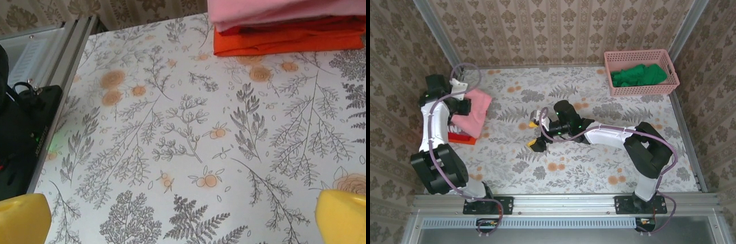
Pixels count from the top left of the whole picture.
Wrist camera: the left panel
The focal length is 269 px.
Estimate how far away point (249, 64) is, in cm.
36.5
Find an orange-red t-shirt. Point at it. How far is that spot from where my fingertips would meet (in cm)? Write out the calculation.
Where the fingertips would meet: pixel (183, 204), depth ≈ 9.3 cm
Orange-red t-shirt: pixel (288, 41), depth ≈ 35.9 cm
Forward = object depth − fingertip depth = 35.9 − 9.3 = 26.6 cm
Right of the fingertips ≈ 14.4 cm
Down from the fingertips ≈ -11.8 cm
Distance = √(forward² + right² + down²) = √(26.6² + 14.4² + (-11.8)²) = 32.5 cm
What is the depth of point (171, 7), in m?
0.551
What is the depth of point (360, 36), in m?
0.360
